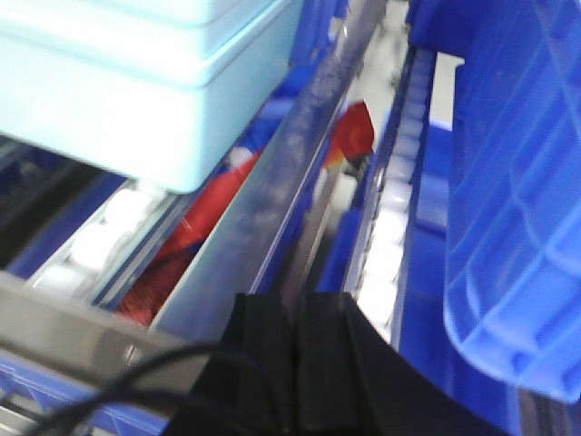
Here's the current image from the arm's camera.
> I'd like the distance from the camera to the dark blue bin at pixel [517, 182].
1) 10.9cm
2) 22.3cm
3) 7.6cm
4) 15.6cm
2
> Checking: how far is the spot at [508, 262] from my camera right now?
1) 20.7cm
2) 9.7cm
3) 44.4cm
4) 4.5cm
1
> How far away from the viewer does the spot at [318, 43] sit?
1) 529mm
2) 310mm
1
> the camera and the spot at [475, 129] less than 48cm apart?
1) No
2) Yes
2
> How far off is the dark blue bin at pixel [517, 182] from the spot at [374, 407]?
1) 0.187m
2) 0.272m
1
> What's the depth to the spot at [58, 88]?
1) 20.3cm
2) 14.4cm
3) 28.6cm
3
